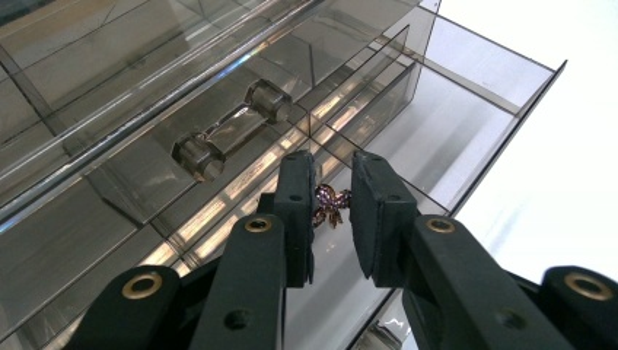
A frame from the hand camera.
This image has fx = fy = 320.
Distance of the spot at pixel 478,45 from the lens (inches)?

Estimated at 5.4 in.

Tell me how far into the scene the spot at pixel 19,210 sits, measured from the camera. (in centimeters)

The spot at pixel 19,210 sits about 6.0 cm away.

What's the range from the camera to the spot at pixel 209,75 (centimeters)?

Approximately 7.7 cm.

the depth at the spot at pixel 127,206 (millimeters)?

Close to 82 mm.

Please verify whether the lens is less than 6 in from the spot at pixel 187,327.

yes

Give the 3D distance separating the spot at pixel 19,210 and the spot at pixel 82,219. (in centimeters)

I get 1.5 cm.

